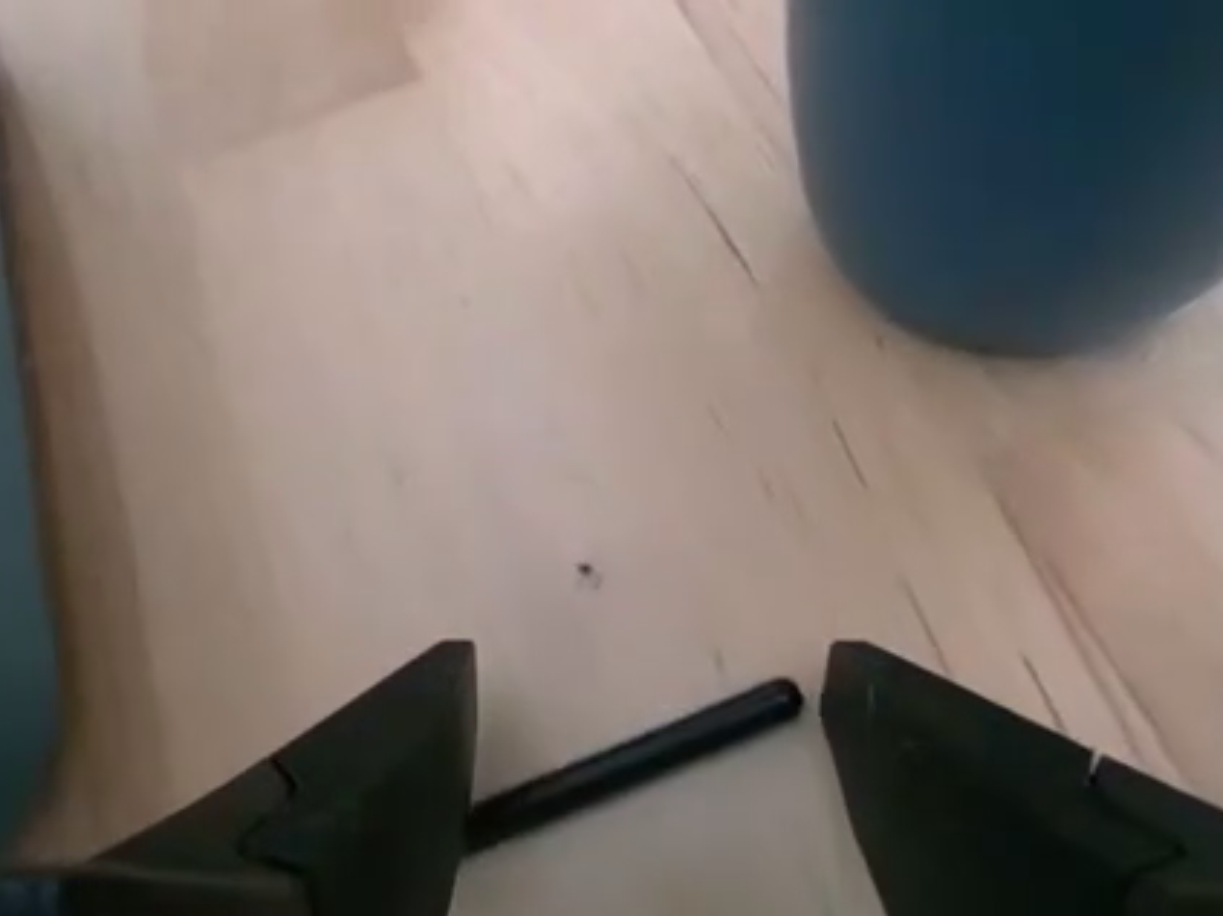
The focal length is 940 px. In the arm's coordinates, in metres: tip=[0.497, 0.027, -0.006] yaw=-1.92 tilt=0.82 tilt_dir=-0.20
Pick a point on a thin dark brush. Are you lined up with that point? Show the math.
Thin dark brush: pixel (640, 758)
Where the gripper would land, going straight down: (661, 691)
Offset right in the image ≈ -0.002 m
Offset up in the image ≈ -0.008 m
Image right, in the arm's axes = (cos(yaw), sin(yaw)) = (cos(-1.92), sin(-1.92)) = (-0.342, -0.940)
Image up, in the arm's axes = (-sin(yaw), cos(yaw)) = (0.940, -0.342)
Move = offset right × image right + offset up × image up = -0.002 × (-0.342, -0.940) + (-0.008) × (0.940, -0.342) = (-0.007, 0.005) m
Target = tip + move = (0.497, 0.027) + (-0.007, 0.005) = (0.490, 0.032) m
Distance to move = √((-0.007)² + 0.005²) = 0.009 m
Lined up (within 0.02 m)? 0.009 < 0.02, so yes
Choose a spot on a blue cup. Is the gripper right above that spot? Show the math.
Blue cup: pixel (1059, 145)
Where the gripper would land, going straight down: (661, 691)
Offset right in the image ≈ 0.043 m
Offset up in the image ≈ 0.040 m
Image right, in the arm's axes = (cos(yaw), sin(yaw)) = (cos(-1.92), sin(-1.92)) = (-0.342, -0.940)
Image up, in the arm's axes = (-sin(yaw), cos(yaw)) = (0.940, -0.342)
Move = offset right × image right + offset up × image up = 0.043 × (-0.342, -0.940) + 0.040 × (0.940, -0.342) = (0.023, -0.054) m
Target = tip + move = (0.497, 0.027) + (0.023, -0.054) = (0.520, -0.027) m
Distance to move = √(0.023² + (-0.054)²) = 0.059 m
Lined up (within 0.02 m)? 0.059 ≥ 0.02, so no
